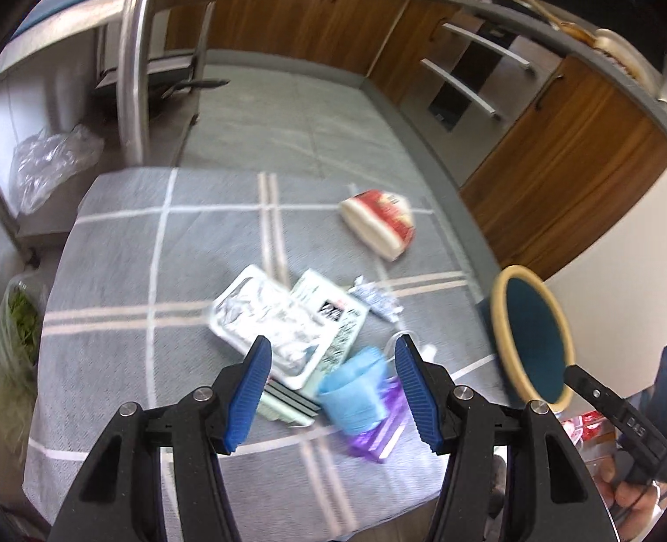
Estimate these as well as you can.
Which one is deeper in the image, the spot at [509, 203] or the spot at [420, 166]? the spot at [420, 166]
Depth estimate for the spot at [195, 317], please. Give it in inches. 8.2 inches
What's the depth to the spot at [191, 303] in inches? 8.4 inches
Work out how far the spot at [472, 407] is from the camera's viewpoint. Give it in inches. 2.6 inches
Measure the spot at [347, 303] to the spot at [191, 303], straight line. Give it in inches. 5.6 inches
